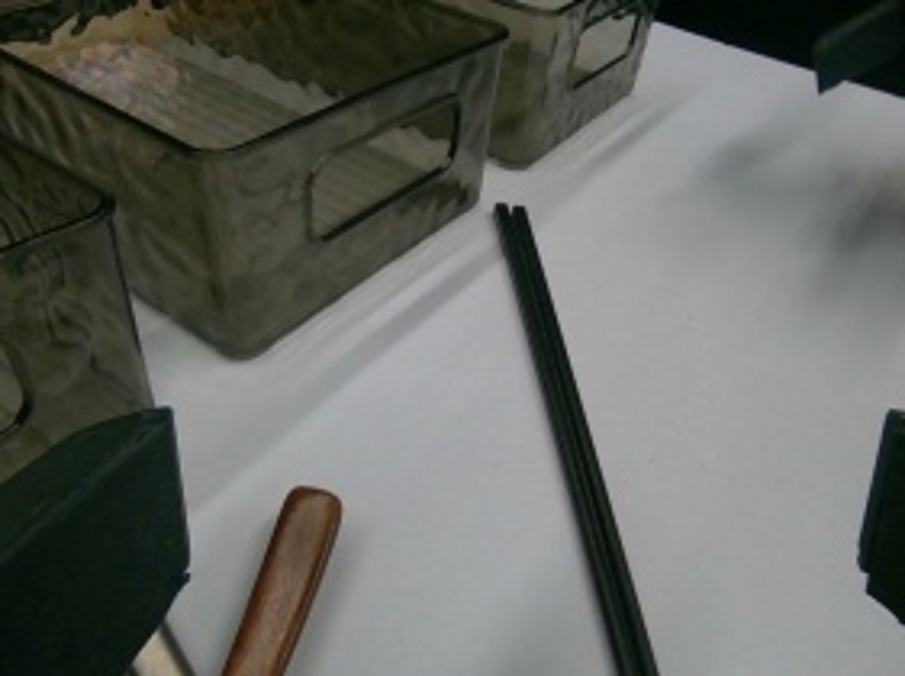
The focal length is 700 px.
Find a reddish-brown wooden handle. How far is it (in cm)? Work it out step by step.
Position in the image: (310, 513)
Edges: (239, 624), (293, 644)
Span in pixels = √((293 − 239)² + (644 − 624)²) = 58 px
Physical span ≈ 1.4 cm
Distance = focal length × physical span ÷ span in pixels = 700 × 1.4 ÷ 58 = 16.9 cm
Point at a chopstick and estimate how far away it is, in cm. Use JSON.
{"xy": [639, 674], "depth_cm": 17.3}
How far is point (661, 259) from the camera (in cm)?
31.1
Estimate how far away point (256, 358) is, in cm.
23.9
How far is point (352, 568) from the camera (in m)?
0.188
